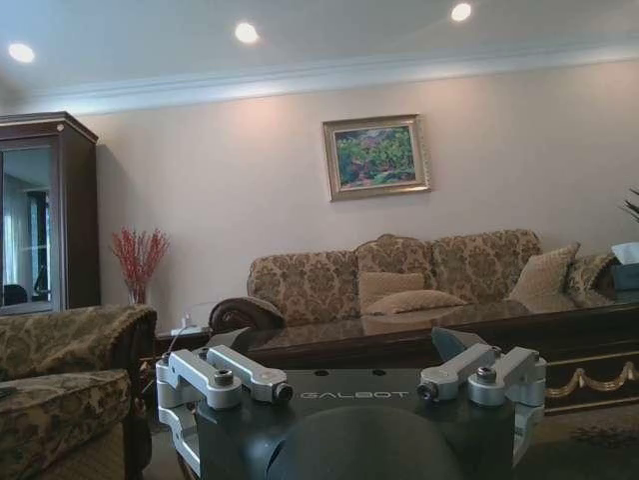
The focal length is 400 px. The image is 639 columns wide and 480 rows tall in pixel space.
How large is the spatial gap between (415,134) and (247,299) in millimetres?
1965

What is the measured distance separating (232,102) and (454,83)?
1846 mm

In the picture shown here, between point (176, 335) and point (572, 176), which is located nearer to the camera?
point (176, 335)

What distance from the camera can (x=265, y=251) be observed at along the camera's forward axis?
2.994 m

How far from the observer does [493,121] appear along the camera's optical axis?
3201mm

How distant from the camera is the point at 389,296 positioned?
2.179m

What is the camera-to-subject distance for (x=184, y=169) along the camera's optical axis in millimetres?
3093

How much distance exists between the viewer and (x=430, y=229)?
10.000 feet

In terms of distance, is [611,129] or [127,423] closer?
[127,423]

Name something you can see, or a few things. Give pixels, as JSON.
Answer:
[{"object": "wrists", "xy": [521, 376]}]

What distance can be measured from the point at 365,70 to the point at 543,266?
2049mm

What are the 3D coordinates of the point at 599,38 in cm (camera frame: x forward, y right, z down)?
(329.9, 235.6, -174.8)

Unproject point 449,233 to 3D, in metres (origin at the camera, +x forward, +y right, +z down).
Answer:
(3.040, 0.996, -0.092)

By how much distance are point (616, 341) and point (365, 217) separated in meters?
2.287

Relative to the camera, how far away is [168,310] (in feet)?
9.528

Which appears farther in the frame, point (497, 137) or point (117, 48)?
point (497, 137)

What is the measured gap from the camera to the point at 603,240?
3042mm

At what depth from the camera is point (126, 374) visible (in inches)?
51.25
